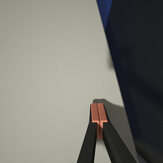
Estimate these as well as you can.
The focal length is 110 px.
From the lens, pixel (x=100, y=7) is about 121.4 centimetres away.
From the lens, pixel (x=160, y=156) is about 51.2 centimetres away.
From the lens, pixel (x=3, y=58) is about 15.3 centimetres away.
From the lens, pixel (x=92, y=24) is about 15.7 centimetres away.
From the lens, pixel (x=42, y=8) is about 16.5 centimetres away.
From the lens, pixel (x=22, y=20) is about 16.3 centimetres away.
